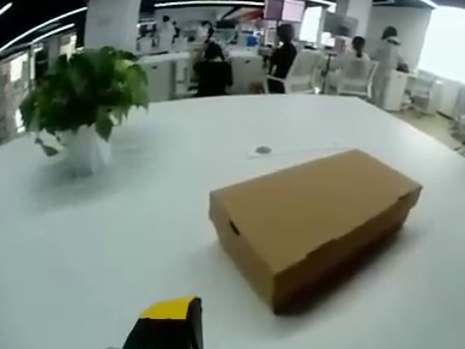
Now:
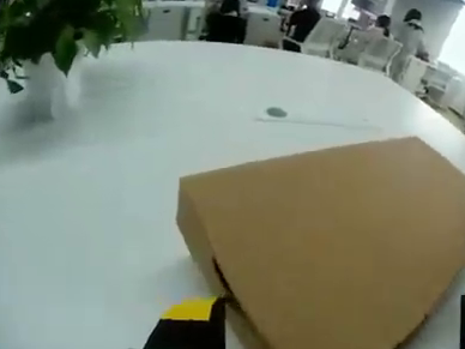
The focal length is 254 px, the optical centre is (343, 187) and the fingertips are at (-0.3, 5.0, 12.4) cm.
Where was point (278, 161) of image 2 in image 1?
[268, 176]
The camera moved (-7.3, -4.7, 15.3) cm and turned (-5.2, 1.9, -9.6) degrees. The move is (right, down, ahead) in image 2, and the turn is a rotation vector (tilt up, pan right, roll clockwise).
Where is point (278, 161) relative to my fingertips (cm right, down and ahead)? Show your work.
In image 1: (268, 176)
Lens distortion: too large to triangulate
Estimated depth ≈ 17.6 cm
Right of the camera = (x - centre x) * depth / focal length = (278 - 343) * 17.6 / 254 = -4.5 cm
Down from the camera = (y - centre y) * depth / focal length = (161 - 187) * 17.6 / 254 = -1.8 cm
Offset = (right, down, depth) - fingertips = (-4.5, -1.8, 17.6) - (-0.3, 5.0, 12.4) = (-4.2, -6.8, 5.2) cm
Would closing now pinch that exact spot? no
